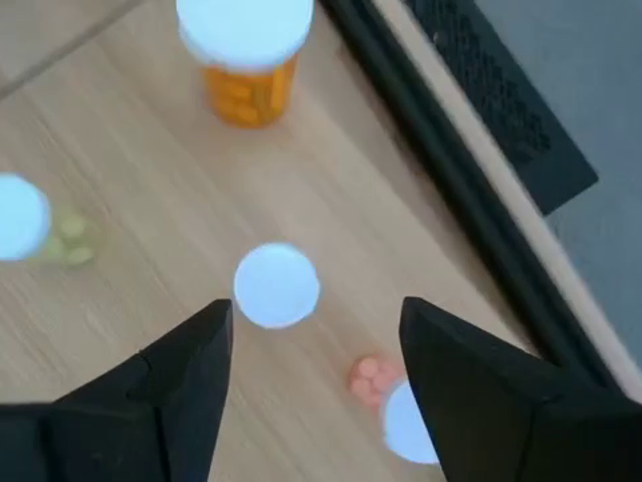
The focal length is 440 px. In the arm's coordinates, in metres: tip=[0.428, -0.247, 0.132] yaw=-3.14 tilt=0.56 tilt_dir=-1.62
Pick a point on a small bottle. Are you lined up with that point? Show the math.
Small bottle: at (244, 35)
Spot straight below the gripper: (308, 320)
Error right in the picture ≈ -0.021 m
Error up in the picture ≈ 0.090 m
Picture right, in the arm's axes = (cos(yaw), sin(yaw)) = (cos(-3.14), sin(-3.14)) = (-1.000, -0.002)
Picture up, in the arm's axes = (-sin(yaw), cos(yaw)) = (0.002, -1.000)
Move = error right * picture right + error up * picture up = -0.021 * (-1.000, -0.002) + 0.090 * (0.002, -1.000) = (0.021, -0.090) m
Goal = tip + move = (0.428, -0.247) + (0.021, -0.090) = (0.449, -0.337) m
Length of the move = sqrt(0.021^2 + (-0.090)^2) = 0.092 m
Lined up (within 0.02 m)? 0.092 >= 0.02, so no
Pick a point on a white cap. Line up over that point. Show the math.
White cap: at (3, 206)
Spot straight below the gripper: (308, 320)
Error right in the picture ≈ -0.095 m
Error up in the picture ≈ 0.034 m
Picture right, in the arm's axes = (cos(yaw), sin(yaw)) = (cos(-3.14), sin(-3.14)) = (-1.000, -0.002)
Picture up, in the arm's axes = (-sin(yaw), cos(yaw)) = (0.002, -1.000)
Move = error right * picture right + error up * picture up = -0.095 * (-1.000, -0.002) + 0.034 * (0.002, -1.000) = (0.095, -0.034) m
Goal = tip + move = (0.428, -0.247) + (0.095, -0.034) = (0.523, -0.281) m
Length of the move = sqrt(0.095^2 + (-0.034)^2) = 0.101 m
Lined up already (within 0.02 m)? 0.101 >= 0.02, so no
